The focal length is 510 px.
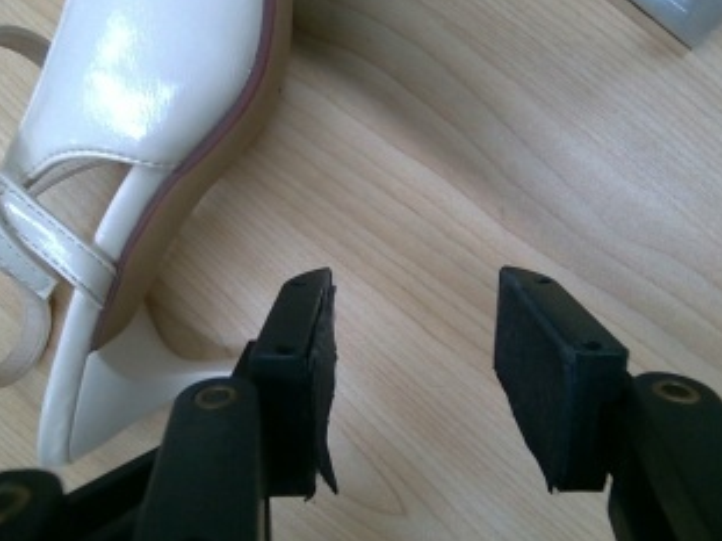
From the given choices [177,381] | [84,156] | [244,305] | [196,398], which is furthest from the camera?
[244,305]

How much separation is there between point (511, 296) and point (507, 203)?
0.280 ft

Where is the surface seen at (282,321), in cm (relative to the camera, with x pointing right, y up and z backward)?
(-1.3, -0.8, -8.4)

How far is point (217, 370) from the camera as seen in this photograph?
16.1cm

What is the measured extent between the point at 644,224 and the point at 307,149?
4.67 inches

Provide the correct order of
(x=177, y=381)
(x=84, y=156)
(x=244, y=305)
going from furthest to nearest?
(x=244, y=305) → (x=177, y=381) → (x=84, y=156)

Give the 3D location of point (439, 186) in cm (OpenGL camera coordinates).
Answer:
(2.7, 2.9, -17.4)

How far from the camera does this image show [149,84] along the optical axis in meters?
0.114

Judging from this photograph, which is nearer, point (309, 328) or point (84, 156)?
point (309, 328)

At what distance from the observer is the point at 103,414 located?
0.142 metres

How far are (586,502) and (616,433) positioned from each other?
4.80 inches

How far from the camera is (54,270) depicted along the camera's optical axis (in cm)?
12.5

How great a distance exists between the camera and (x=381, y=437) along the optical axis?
0.176m

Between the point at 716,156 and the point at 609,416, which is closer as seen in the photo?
the point at 609,416

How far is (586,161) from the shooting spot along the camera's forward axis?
0.559 ft

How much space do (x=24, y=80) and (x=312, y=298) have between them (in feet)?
0.535

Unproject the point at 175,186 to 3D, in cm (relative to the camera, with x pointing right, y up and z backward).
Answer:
(-4.6, 2.1, -12.6)

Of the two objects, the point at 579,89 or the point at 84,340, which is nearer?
the point at 84,340

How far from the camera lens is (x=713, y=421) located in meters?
0.061

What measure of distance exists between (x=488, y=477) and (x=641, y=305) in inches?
3.12

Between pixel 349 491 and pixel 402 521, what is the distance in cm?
2.1

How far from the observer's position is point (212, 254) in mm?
180

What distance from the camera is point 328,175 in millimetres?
177
